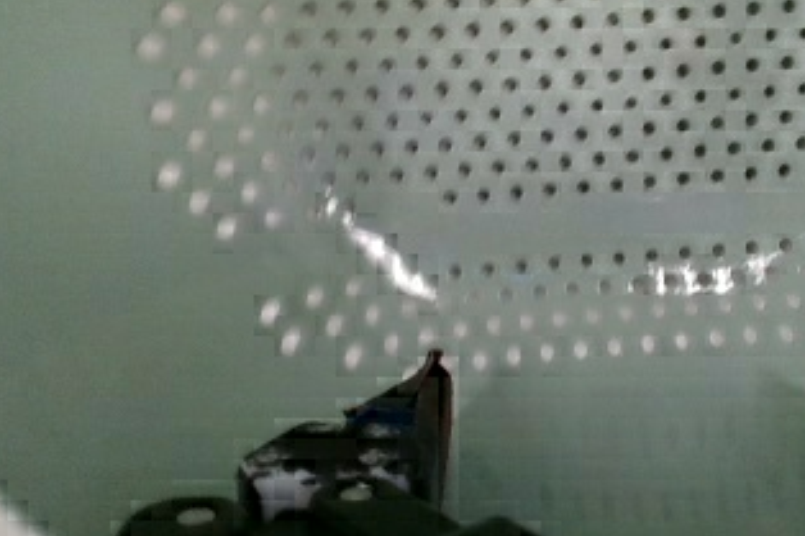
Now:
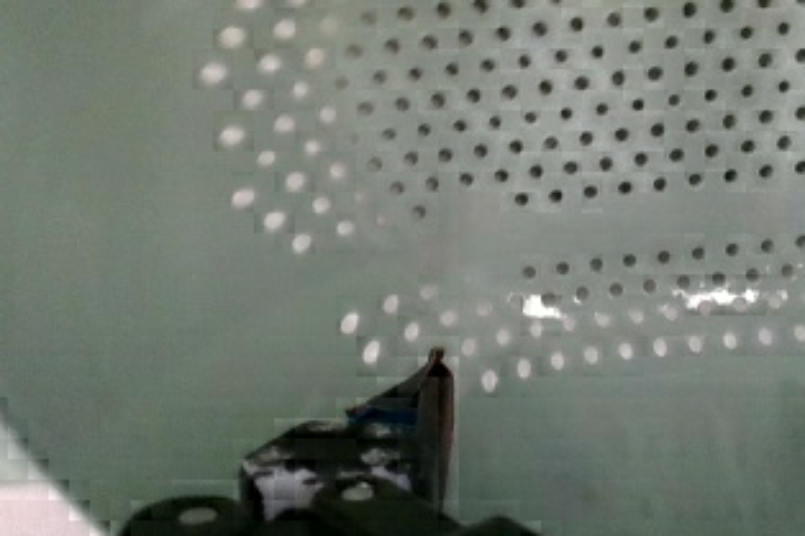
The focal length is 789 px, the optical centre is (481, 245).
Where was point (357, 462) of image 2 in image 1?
on the gripper
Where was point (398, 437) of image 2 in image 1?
on the gripper
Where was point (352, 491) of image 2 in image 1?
on the gripper
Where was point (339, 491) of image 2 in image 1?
on the gripper
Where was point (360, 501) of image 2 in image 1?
on the gripper
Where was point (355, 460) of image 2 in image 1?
on the gripper
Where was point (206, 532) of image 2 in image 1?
on the gripper
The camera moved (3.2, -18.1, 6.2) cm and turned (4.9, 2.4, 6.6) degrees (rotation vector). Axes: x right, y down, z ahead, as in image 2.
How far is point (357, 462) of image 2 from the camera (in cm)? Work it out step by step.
Same point in image 1: it moves with the camera, so can't triangulate
Depth ≈ 11.2 cm
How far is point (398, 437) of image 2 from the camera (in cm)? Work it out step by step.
Same point in image 1: it moves with the camera, so can't triangulate
Depth ≈ 12.1 cm
